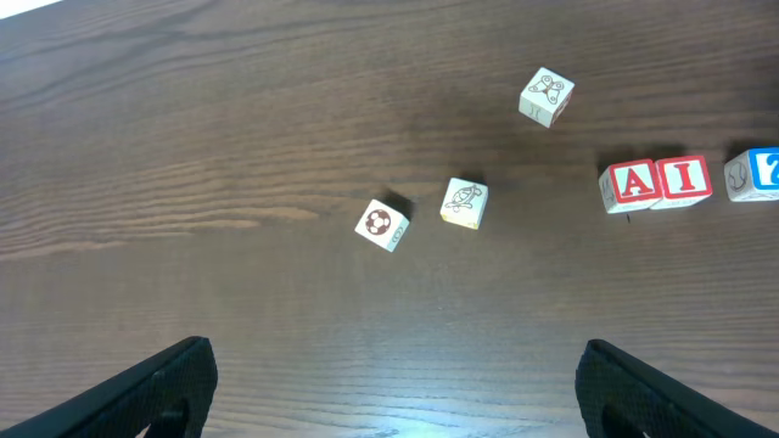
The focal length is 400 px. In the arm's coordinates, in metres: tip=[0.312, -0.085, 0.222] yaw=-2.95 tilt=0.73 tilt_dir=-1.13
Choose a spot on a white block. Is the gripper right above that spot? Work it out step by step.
White block: at (382, 225)
Going straight down, the gripper lands at: (454, 331)
Offset right in the image ≈ -0.051 m
Offset up in the image ≈ 0.081 m
Image right, in the arm's axes = (cos(yaw), sin(yaw)) = (cos(-2.95), sin(-2.95)) = (-0.982, -0.190)
Image up, in the arm's axes = (-sin(yaw), cos(yaw)) = (0.190, -0.982)
Move = offset right × image right + offset up × image up = -0.051 × (-0.982, -0.190) + 0.081 × (0.190, -0.982) = (0.065, -0.070) m
Goal = tip + move = (0.312, -0.085) + (0.065, -0.070) = (0.377, -0.155) m
Length of the move = √(0.065² + (-0.070)²) = 0.096 m
Lined up (within 0.02 m)? 0.096 ≥ 0.02, so no
